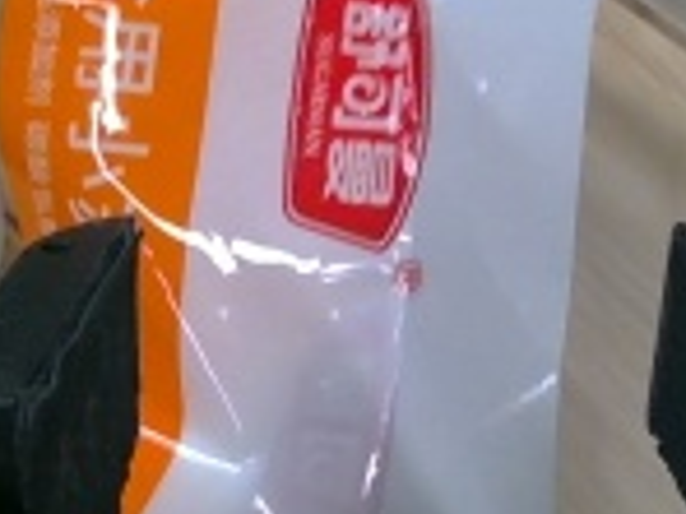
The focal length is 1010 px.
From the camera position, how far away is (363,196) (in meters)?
0.15

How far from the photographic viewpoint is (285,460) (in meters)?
0.15

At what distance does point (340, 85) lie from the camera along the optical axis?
0.15 metres

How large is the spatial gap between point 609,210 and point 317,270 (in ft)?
0.26

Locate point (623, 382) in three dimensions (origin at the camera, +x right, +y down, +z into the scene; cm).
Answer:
(4.9, 2.2, 18.1)

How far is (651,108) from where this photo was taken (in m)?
0.22

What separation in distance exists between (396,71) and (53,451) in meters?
0.09

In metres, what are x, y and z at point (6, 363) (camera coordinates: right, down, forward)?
(-0.024, 0.008, 0.072)

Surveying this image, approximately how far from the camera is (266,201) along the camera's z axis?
0.15m

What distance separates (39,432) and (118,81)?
0.323 ft

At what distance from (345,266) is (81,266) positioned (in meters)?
0.07

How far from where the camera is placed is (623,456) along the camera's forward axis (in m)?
0.17

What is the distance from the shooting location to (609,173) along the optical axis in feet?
0.68

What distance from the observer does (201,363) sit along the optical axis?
0.513ft

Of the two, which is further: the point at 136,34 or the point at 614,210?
the point at 614,210

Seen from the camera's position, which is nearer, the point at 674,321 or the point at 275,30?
the point at 674,321

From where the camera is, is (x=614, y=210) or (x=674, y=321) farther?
(x=614, y=210)

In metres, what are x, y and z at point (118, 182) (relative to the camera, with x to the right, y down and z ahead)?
(-0.036, -0.012, 0.158)

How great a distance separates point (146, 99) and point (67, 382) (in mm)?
90

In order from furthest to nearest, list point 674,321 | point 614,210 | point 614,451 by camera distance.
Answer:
point 614,210, point 614,451, point 674,321

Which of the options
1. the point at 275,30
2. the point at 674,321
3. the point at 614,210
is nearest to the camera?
the point at 674,321

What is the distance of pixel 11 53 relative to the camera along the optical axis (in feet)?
0.54

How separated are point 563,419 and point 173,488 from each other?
0.225 feet
